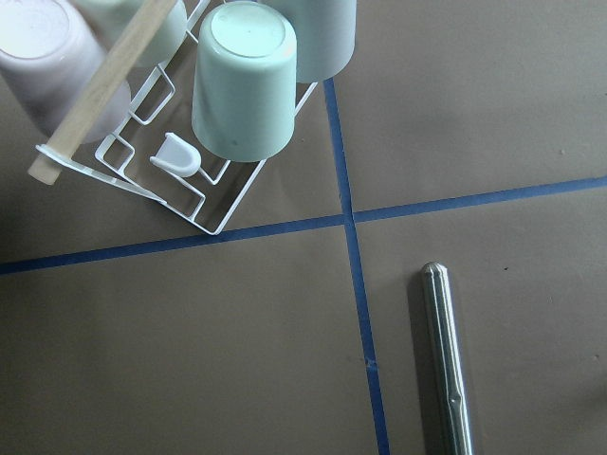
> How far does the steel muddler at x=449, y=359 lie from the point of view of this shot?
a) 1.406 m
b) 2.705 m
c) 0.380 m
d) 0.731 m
c
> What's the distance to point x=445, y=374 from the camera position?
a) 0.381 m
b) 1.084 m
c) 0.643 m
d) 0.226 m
a
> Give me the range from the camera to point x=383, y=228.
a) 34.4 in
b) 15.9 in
b
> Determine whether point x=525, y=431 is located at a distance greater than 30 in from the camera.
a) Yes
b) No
b
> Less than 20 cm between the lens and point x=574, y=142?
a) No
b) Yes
a
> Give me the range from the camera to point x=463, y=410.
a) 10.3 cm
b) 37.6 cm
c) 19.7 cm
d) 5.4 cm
b
